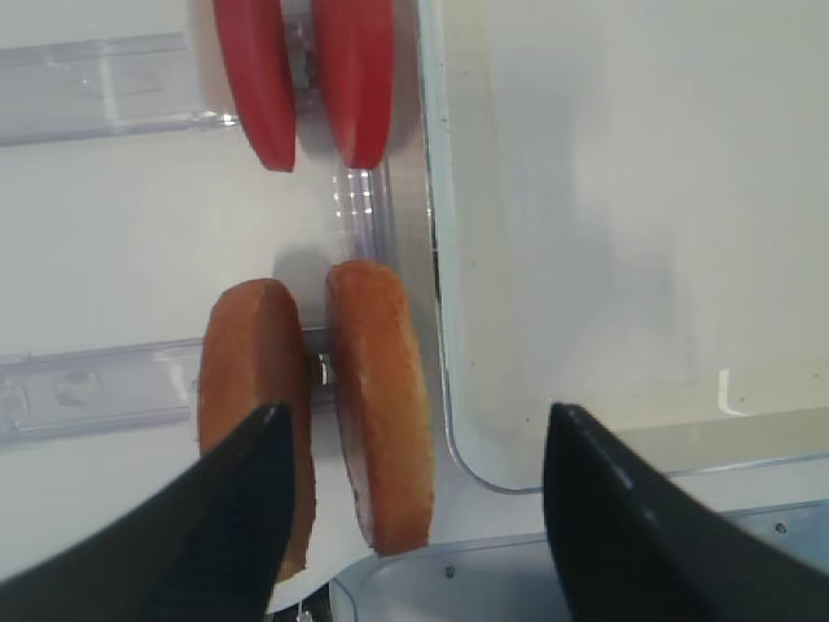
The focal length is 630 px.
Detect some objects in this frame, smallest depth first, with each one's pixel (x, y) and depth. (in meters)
1. red curved block: [354, 39]; 0.163 m
2. orange brown curved block: [384, 414]; 0.166 m
3. red curved block: [251, 40]; 0.167 m
4. orange brown curved block: [254, 354]; 0.172 m
5. clear plastic strip: [137, 84]; 0.239 m
6. white plastic tray: [117, 253]; 0.249 m
7. clear plastic strip: [362, 197]; 0.250 m
8. white plastic tray: [631, 214]; 0.258 m
9. clear plastic strip: [154, 384]; 0.259 m
10. white plastic tray: [499, 579]; 0.531 m

